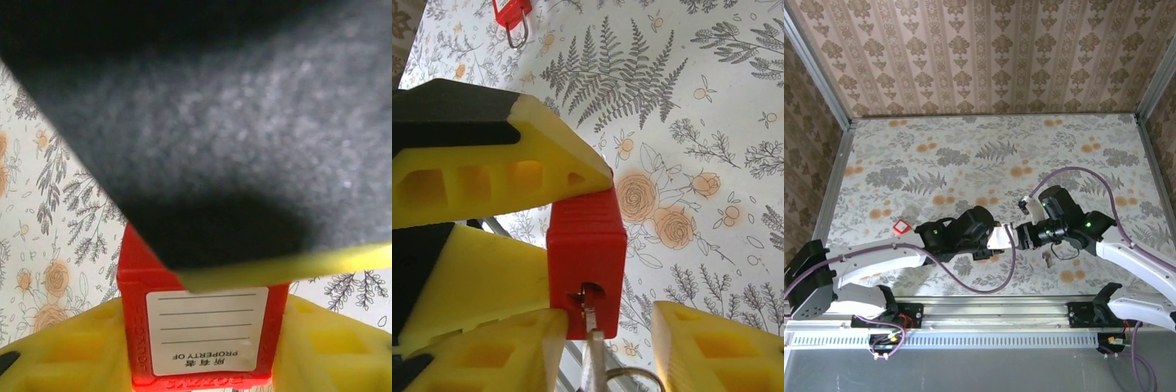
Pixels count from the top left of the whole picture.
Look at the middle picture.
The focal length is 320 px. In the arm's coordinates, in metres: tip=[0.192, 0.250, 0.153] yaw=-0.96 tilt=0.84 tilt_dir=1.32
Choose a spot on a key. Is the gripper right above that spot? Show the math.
Key: pixel (592, 322)
Going straight down, the gripper lands at: (605, 317)
Error right in the image: about 0.002 m
Error up in the image: about 0.000 m
Image right, in the arm's axes = (cos(yaw), sin(yaw)) = (cos(-0.96), sin(-0.96)) = (0.574, -0.819)
Image up, in the arm's axes = (-sin(yaw), cos(yaw)) = (0.819, 0.574)
Move = error right * image right + error up * image up = 0.002 * (0.574, -0.819) + 0.000 * (0.819, 0.574) = (0.001, -0.002) m
Goal = tip + move = (0.192, 0.250) + (0.001, -0.002) = (0.193, 0.248) m
Length of the move = sqrt(0.001^2 + (-0.002)^2) = 0.002 m
Lined up (within 0.02 m)? 0.002 < 0.02, so yes
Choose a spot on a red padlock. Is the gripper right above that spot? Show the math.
Red padlock: pixel (586, 245)
Going straight down, the gripper lands at: (605, 317)
Error right in the image: about 0.008 m, after correcting for the viewing angle (in raw pixels, the point is left of the landing spot)
Error up in the image: about 0.020 m
Image right, in the arm's axes = (cos(yaw), sin(yaw)) = (cos(-0.96), sin(-0.96)) = (0.574, -0.819)
Image up, in the arm's axes = (-sin(yaw), cos(yaw)) = (0.819, 0.574)
Move = error right * image right + error up * image up = 0.008 * (0.574, -0.819) + 0.020 * (0.819, 0.574) = (0.021, 0.005) m
Goal = tip + move = (0.192, 0.250) + (0.021, 0.005) = (0.213, 0.255) m
Length of the move = sqrt(0.021^2 + 0.005^2) = 0.022 m
Lined up (within 0.02 m)? 0.022 >= 0.02, so no
